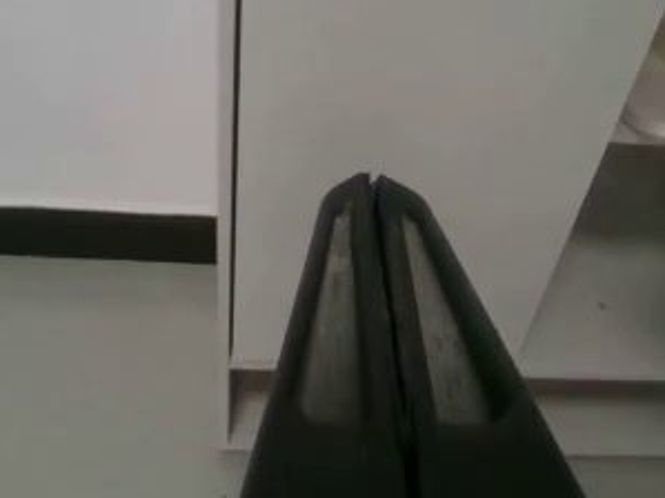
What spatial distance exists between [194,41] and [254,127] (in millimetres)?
301

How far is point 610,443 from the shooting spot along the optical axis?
745mm

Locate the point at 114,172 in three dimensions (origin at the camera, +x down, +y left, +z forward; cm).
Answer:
(-8.5, 23.9, 78.6)

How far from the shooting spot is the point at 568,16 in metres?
0.40

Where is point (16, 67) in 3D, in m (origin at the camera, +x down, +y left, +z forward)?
(-0.178, 0.309, 0.698)

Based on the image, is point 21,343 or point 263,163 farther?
point 21,343

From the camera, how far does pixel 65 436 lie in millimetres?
696

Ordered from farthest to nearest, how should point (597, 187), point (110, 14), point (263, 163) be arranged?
point (597, 187) → point (110, 14) → point (263, 163)

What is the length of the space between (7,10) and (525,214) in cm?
50.1

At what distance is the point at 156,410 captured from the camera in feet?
2.38

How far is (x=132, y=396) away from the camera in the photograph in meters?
0.73

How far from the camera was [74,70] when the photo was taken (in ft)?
2.31

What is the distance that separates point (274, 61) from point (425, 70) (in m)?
0.09

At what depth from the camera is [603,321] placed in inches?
27.47

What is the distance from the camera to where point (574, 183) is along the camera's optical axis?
489mm

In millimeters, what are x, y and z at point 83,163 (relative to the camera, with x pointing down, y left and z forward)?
(-93, 269, 775)

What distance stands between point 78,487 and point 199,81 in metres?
0.40

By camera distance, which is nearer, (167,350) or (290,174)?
(290,174)

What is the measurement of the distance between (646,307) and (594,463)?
0.17 metres

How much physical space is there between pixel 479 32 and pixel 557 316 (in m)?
0.37

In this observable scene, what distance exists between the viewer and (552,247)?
0.53m

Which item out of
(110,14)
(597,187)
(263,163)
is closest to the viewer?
(263,163)

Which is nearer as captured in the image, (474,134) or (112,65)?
(474,134)
